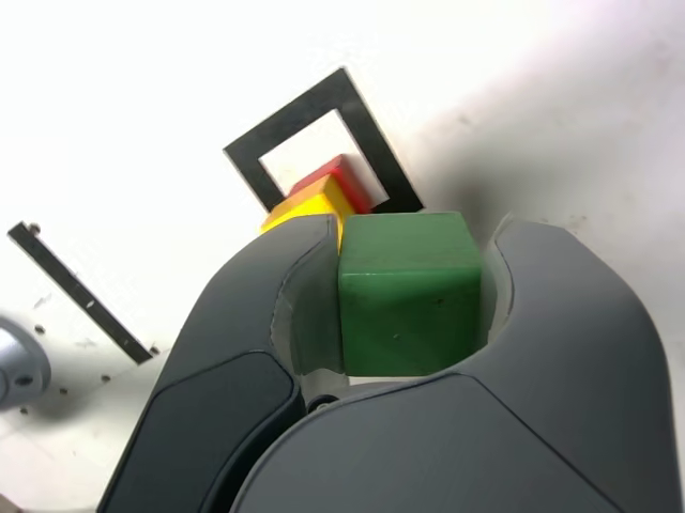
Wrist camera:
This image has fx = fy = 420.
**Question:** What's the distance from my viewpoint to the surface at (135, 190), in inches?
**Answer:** I'd say 12 in.

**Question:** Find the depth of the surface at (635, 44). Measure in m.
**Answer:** 0.24 m.

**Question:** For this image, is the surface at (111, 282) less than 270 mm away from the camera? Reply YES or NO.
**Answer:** NO

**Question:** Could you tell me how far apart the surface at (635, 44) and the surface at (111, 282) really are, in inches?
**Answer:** My estimate is 16 in.

